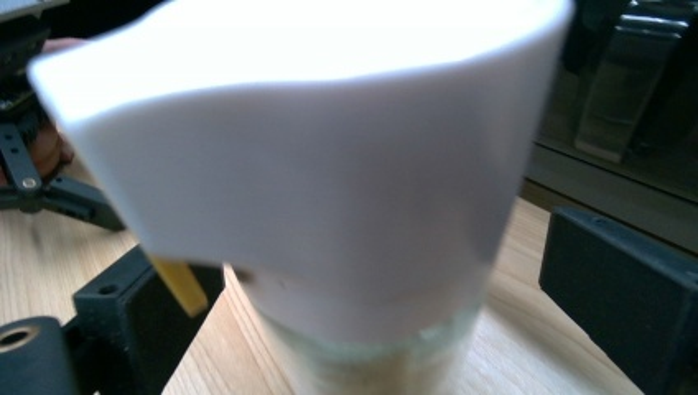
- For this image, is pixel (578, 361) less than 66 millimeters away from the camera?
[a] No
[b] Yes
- [a] No
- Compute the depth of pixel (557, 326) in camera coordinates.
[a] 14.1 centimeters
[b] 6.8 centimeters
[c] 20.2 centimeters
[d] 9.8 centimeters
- [a] 14.1 centimeters
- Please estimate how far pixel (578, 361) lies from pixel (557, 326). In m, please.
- 0.014 meters.
